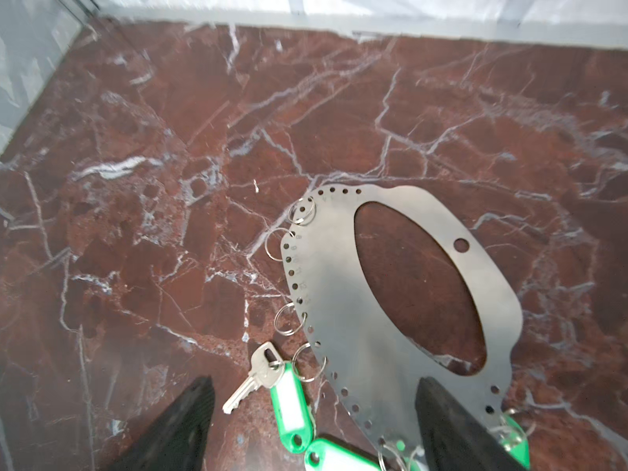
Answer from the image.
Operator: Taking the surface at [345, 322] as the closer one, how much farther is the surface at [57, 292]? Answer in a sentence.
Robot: The gap is 8.6 cm.
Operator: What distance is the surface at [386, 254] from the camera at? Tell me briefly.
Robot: About 18.0 cm from the camera.
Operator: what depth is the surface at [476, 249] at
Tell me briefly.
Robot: About 16.4 cm.
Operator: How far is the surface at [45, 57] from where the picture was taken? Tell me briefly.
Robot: 41.8 cm or so.
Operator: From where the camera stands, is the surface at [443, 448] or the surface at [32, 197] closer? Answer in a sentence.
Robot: The surface at [443, 448] is closer to the camera.
